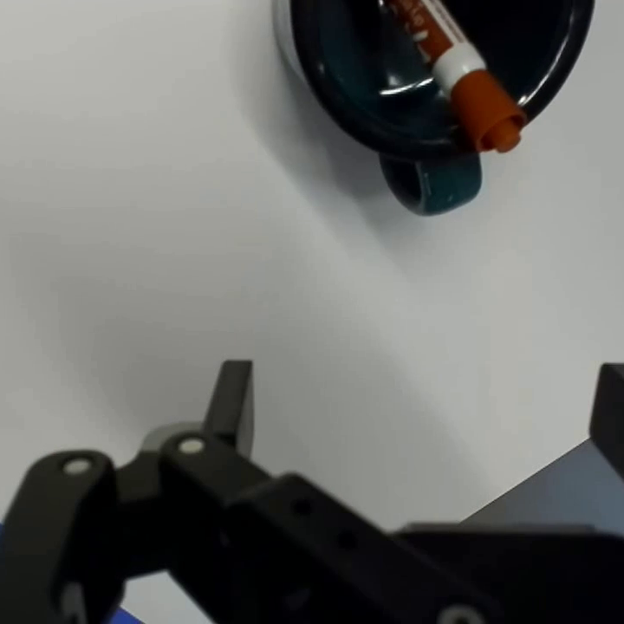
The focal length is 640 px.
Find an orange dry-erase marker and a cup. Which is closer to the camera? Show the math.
Orange dry-erase marker: at (490, 115), depth ≈ 20.8 cm
Cup: at (536, 35), depth ≈ 22.9 cm
Compare the depths: 20.8 < 22.9
Closer: orange dry-erase marker
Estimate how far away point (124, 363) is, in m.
0.345
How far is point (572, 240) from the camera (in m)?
0.354
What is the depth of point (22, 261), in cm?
31.2
